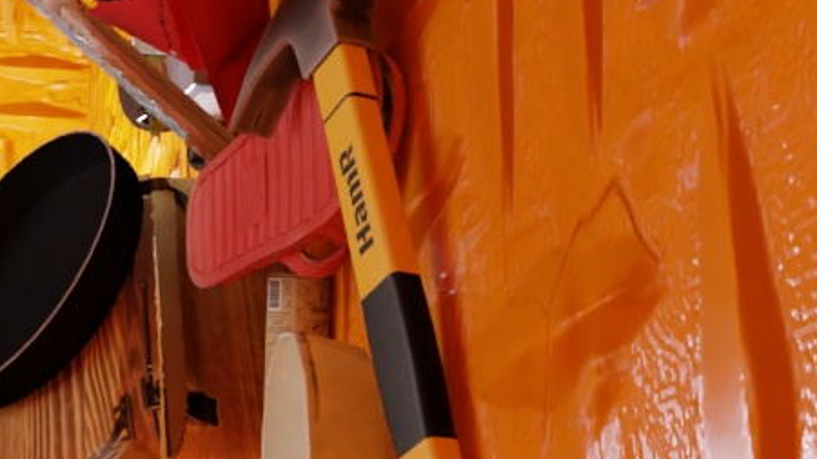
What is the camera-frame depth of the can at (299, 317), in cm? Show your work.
Edges: (274, 272), (270, 389)
Real size across the line of sight ≈ 7.0 cm
Size in pixels = √((274 − 270)² + (389 − 272)²) = 117 px
Focal length ≈ 1670 px
Depth = focal length × real size / size in pixels = 1670 × 7.0 / 117 = 99.9 cm
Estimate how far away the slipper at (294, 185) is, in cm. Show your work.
Edges: (395, 64), (195, 285)
Real size across the line of sight ≈ 17.0 cm
Size in pixels = √((395 − 195)² + (285 − 64)²) = 298 px
Depth = focal length × real size / size in pixels = 1670 × 17.0 / 298 = 95.3 cm
